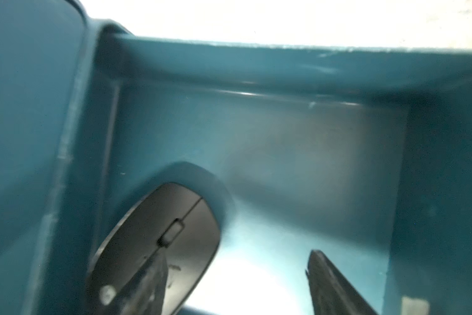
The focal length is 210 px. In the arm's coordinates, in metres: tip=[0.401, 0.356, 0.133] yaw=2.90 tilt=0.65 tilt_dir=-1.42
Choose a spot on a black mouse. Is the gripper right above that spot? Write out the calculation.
Black mouse: pixel (182, 224)
Going straight down, the gripper lands at: (264, 231)
Offset right in the picture ≈ -0.050 m
Offset up in the picture ≈ 0.006 m
Picture right, in the arm's axes = (cos(yaw), sin(yaw)) = (cos(2.90), sin(2.90)) = (-0.971, 0.239)
Picture up, in the arm's axes = (-sin(yaw), cos(yaw)) = (-0.239, -0.971)
Move = offset right × picture right + offset up × picture up = -0.050 × (-0.971, 0.239) + 0.006 × (-0.239, -0.971) = (0.047, -0.018) m
Goal = tip + move = (0.401, 0.356) + (0.047, -0.018) = (0.448, 0.338) m
Length of the move = √(0.047² + (-0.018)²) = 0.050 m
Lined up (within 0.02 m)? 0.050 ≥ 0.02, so no
